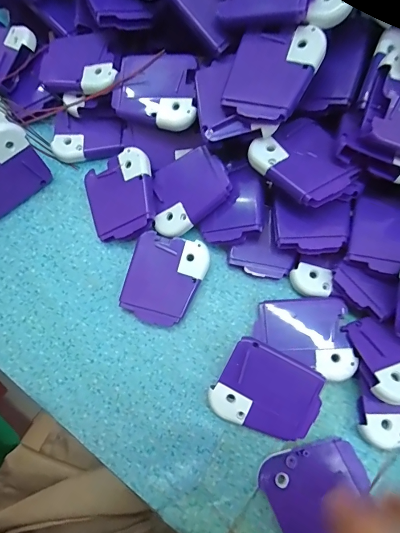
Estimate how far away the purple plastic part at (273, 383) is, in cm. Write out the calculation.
Edge pixels: (223, 369), (315, 419)
Real size ~ 6.4 cm
Size in the image = sqrt((315 - 223)**2 + (419 - 369)**2) = 105 px
Focal length ~ 350 px
Distance from the camera = focal length * real size / size in the image = 350 * 6.4 / 105 = 21.3 cm
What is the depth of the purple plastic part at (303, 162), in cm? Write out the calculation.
Edge pixels: (273, 133), (346, 194)
Real size ~ 6.1 cm
Size in the image = sqrt((346 - 273)**2 + (194 - 133)**2) = 95 px
Distance from the camera = focal length * real size / size in the image = 350 * 6.1 / 95 = 22.5 cm
